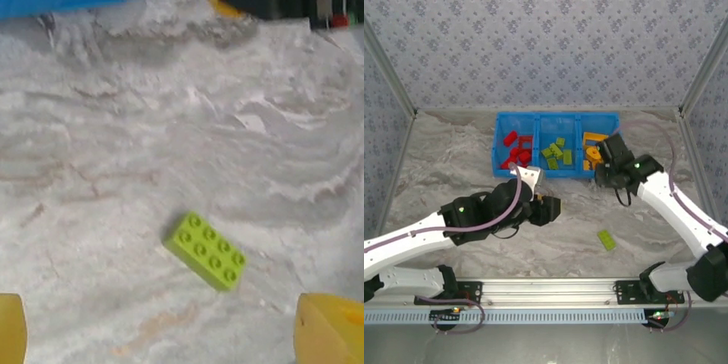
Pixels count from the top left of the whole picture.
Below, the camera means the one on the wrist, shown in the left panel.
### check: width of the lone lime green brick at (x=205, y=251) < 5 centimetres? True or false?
true

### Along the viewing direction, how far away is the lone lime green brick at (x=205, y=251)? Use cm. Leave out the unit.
38.1

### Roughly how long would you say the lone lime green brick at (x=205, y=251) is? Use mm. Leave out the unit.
67

